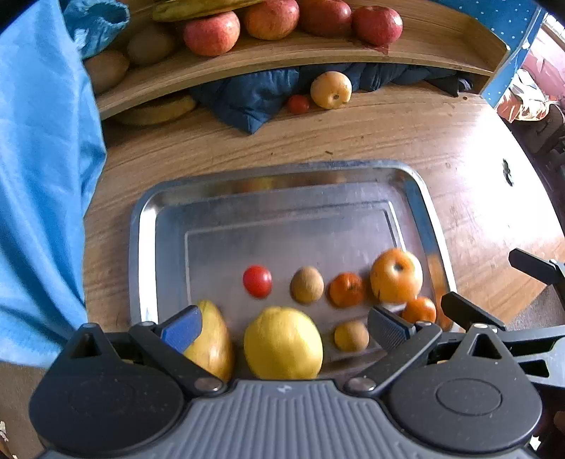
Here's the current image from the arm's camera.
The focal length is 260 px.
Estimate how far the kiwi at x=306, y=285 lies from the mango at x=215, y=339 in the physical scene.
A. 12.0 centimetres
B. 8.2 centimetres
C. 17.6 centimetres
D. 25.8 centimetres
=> B
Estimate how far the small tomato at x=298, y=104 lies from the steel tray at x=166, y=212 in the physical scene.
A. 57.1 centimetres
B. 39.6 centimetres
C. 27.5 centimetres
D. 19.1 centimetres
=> D
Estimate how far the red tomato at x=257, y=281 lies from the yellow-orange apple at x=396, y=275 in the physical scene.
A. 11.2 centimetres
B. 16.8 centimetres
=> A
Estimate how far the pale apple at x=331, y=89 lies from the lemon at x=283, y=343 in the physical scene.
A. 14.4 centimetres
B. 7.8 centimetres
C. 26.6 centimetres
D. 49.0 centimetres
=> C
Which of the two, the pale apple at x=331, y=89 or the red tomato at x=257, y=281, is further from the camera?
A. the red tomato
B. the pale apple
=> B
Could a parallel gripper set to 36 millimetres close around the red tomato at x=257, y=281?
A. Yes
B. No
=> A
